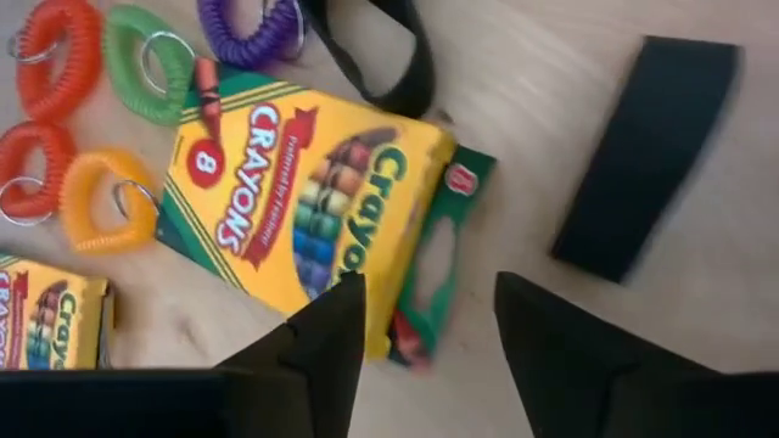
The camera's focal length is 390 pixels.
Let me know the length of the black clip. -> It comes to about 6.2 cm.
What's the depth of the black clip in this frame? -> About 9.7 cm.
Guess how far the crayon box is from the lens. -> Roughly 12.9 cm from the viewpoint.
